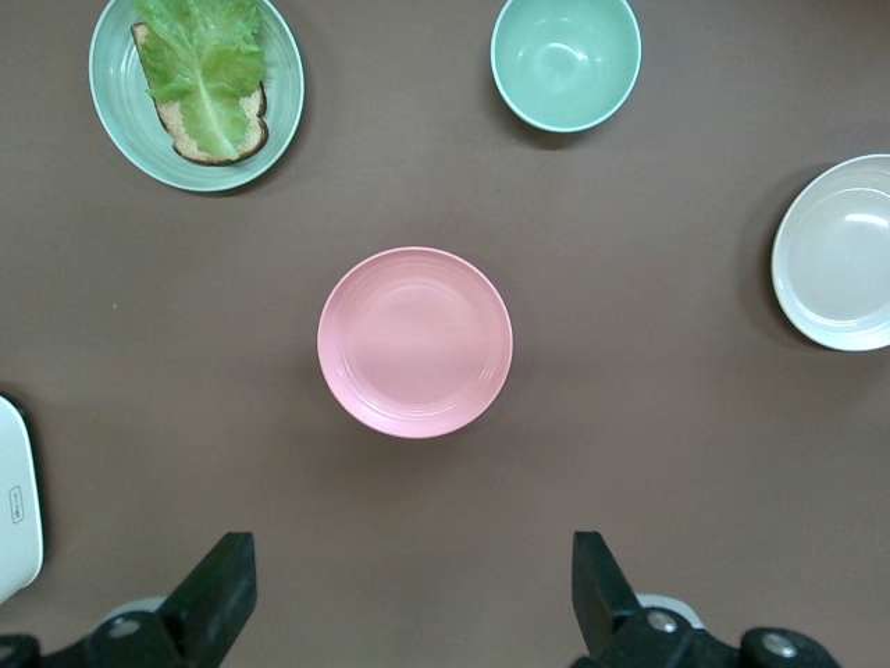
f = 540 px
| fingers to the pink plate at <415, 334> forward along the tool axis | 41.0 cm |
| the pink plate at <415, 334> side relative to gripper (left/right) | left |
